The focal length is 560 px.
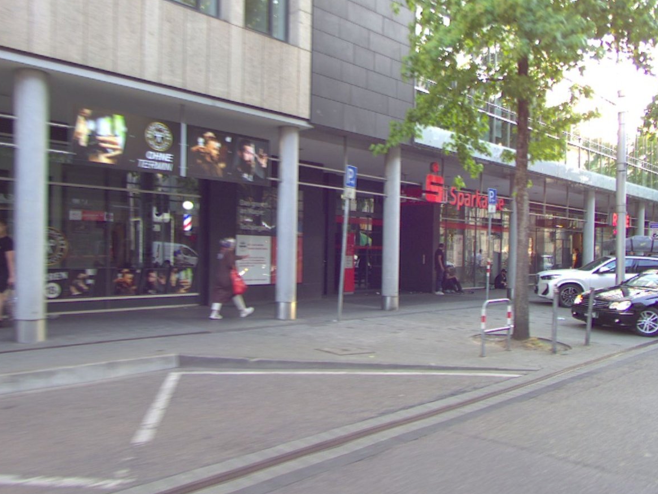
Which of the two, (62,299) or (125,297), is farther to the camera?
(125,297)

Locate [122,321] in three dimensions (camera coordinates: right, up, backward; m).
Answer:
(-3.80, -1.32, -10.03)

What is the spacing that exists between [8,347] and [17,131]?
9.54 ft

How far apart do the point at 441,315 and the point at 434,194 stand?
3.70 metres

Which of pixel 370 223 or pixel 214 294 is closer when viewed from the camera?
pixel 214 294

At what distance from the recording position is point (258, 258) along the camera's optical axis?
14703 mm

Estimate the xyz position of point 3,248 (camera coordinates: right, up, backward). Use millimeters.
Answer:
(-5467, -30, -8993)

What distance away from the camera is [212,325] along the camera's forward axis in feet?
32.8

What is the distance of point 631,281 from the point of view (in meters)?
13.6

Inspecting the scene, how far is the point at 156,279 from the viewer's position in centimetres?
1279

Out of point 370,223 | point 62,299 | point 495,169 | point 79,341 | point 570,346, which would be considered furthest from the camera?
point 370,223

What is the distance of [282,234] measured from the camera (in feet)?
37.6

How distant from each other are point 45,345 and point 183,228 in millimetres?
6223

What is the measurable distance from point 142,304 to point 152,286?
48cm

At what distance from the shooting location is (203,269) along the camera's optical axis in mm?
13690

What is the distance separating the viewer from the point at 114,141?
8.81 m

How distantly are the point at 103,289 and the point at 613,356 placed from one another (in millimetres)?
9786

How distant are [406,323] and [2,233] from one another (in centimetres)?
772

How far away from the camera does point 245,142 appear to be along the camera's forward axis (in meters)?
10.7

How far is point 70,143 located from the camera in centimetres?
826

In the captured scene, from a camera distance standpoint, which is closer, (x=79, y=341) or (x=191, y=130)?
(x=79, y=341)

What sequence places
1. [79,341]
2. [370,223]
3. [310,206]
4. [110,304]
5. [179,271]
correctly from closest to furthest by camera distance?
[79,341] < [110,304] < [179,271] < [310,206] < [370,223]

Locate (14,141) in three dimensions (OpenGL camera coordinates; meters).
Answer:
(-4.50, 1.45, -7.72)
